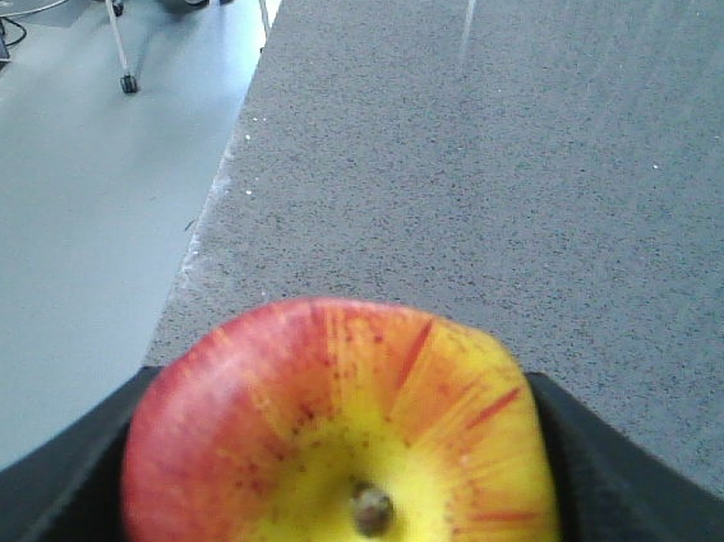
The distance between the lens and the desk at (x=515, y=165) is 67.5cm.
The camera sees the apple at (x=342, y=444) at a depth of 9.0cm.
In camera coordinates, the point at (x=41, y=58) has a depth of 225.1cm.
Of the pair the point at (x=183, y=89) and the point at (x=180, y=540), the one farther out is the point at (x=183, y=89).
Straight-line distance, the desk at (x=515, y=165) to the apple at (x=342, y=444): 62.4cm.
Along the camera's viewing axis, the point at (x=664, y=144) is 71.1cm out.
